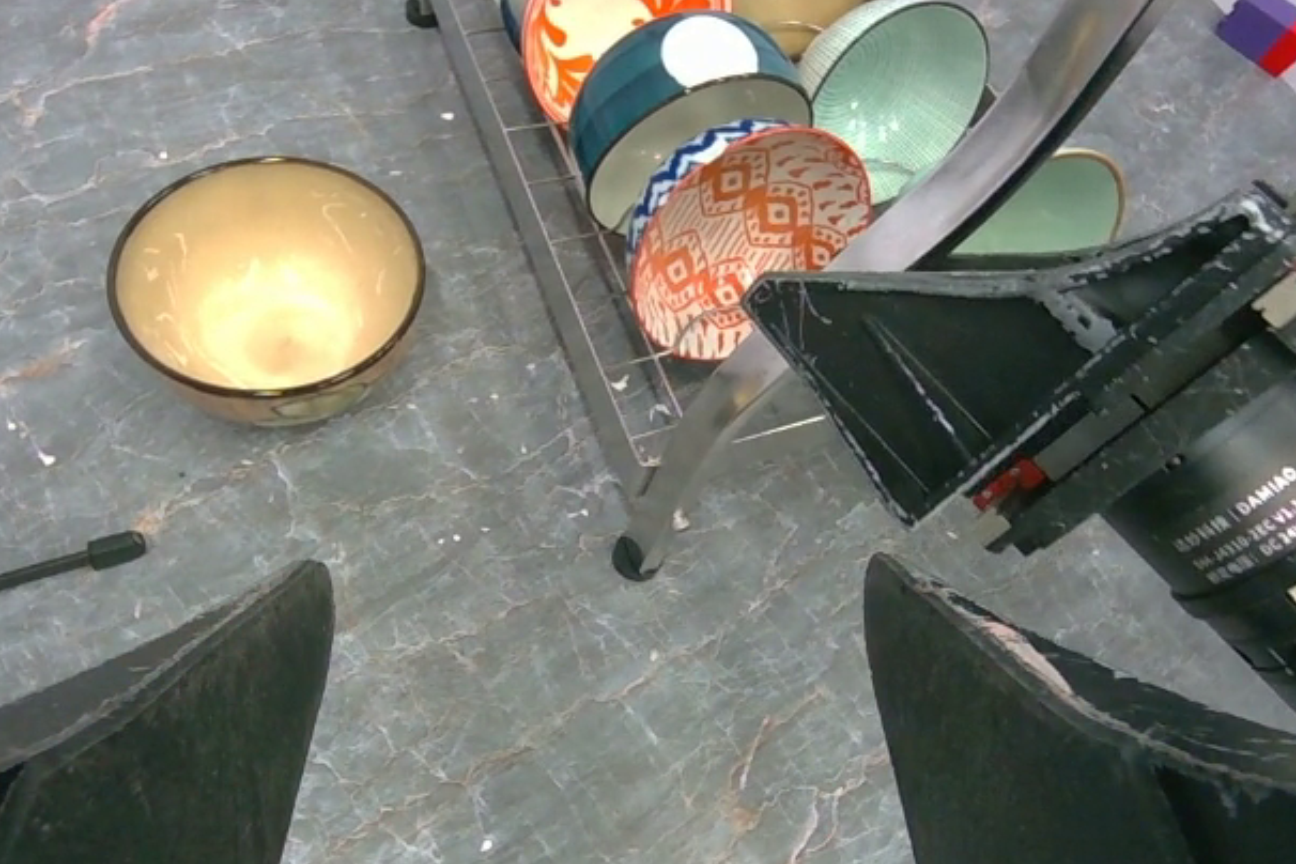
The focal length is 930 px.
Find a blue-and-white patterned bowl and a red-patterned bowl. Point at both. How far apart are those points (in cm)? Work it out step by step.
Blue-and-white patterned bowl: pixel (696, 71), depth ≈ 38.0 cm
Red-patterned bowl: pixel (764, 210), depth ≈ 41.3 cm
Difference in the image plane ≈ 5.9 cm
Depth difference = 41.3 - 38.0 = 3.3 cm
Distance = √(difference in the image plane² + depth difference²) = √(5.9² + 3.3²) = 6.8 cm
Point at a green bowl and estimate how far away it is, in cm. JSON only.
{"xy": [897, 60], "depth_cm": 45.0}
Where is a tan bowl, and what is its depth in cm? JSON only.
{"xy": [268, 270], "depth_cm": 44.0}
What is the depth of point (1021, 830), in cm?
9.3
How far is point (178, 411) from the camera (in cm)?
42.9
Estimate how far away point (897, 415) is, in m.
0.232
